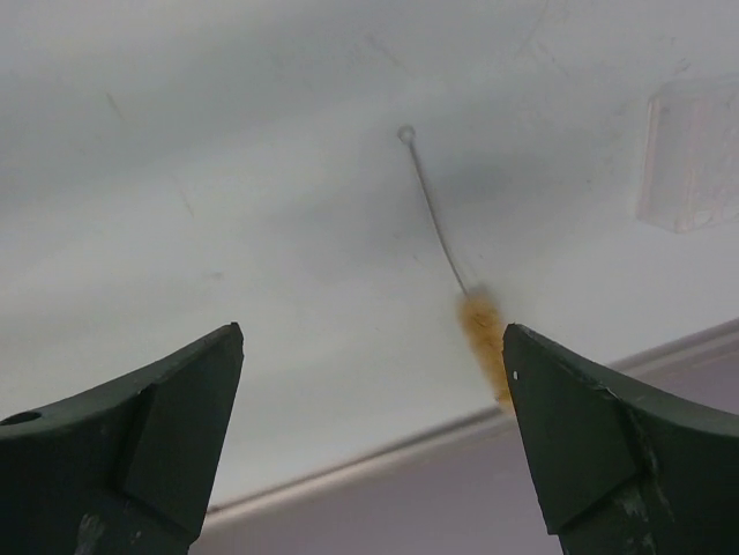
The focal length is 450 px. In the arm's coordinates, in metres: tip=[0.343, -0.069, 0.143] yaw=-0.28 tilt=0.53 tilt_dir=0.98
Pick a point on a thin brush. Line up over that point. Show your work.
Thin brush: pixel (480, 324)
Where the gripper would land: (335, 228)
Offset right in the image ≈ 0.094 m
Offset up in the image ≈ -0.070 m
Image right, in the arm's axes = (cos(yaw), sin(yaw)) = (cos(-0.28), sin(-0.28)) = (0.961, -0.276)
Image up, in the arm's axes = (-sin(yaw), cos(yaw)) = (0.276, 0.961)
Move = offset right × image right + offset up × image up = 0.094 × (0.961, -0.276) + (-0.070) × (0.276, 0.961) = (0.071, -0.093) m
Target = tip + move = (0.343, -0.069) + (0.071, -0.093) = (0.414, -0.162) m
Length of the move = √(0.071² + (-0.093)²) = 0.117 m
Lined up already (within 0.02 m)? 0.117 ≥ 0.02, so no
